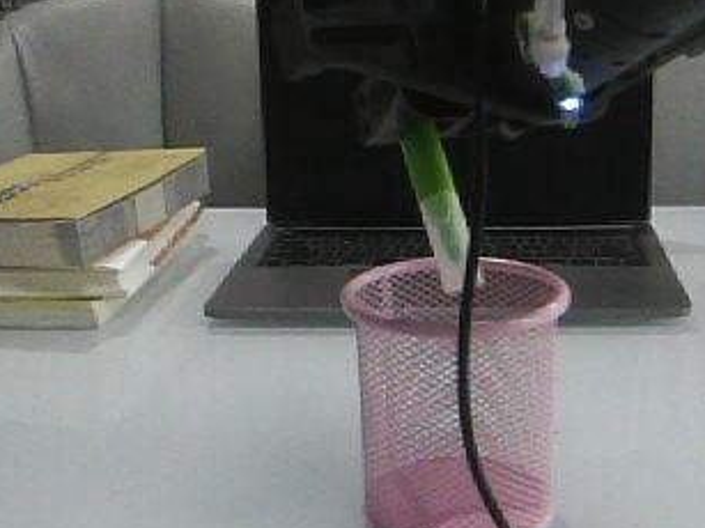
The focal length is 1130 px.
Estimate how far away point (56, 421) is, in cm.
56.9
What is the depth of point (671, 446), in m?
0.54
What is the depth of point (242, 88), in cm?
122.2
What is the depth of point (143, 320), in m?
0.71
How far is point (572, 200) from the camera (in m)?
0.88
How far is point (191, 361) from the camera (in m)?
0.64
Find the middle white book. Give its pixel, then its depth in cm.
(120, 274), 70.1 cm
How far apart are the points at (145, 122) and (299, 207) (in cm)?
45.3
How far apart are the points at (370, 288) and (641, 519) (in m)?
0.15
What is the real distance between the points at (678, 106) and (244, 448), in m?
0.74
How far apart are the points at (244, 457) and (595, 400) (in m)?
0.18
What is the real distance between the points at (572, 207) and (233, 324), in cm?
30.8
